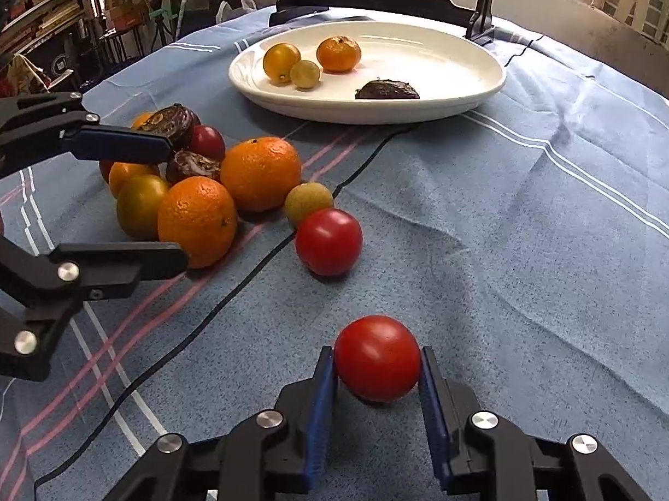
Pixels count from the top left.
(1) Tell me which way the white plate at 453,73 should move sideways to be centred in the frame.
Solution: left
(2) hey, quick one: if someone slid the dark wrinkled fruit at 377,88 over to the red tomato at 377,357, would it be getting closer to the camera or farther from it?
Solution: closer
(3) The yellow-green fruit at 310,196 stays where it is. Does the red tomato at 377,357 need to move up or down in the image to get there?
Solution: up
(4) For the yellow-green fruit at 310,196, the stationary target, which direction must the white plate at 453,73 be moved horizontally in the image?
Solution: left
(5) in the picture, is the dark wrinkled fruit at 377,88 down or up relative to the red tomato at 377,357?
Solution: up
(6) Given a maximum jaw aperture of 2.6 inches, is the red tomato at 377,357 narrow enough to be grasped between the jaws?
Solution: yes
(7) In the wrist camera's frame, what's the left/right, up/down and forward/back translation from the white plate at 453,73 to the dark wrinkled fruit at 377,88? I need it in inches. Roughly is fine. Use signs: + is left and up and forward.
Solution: [3, -3, -3]
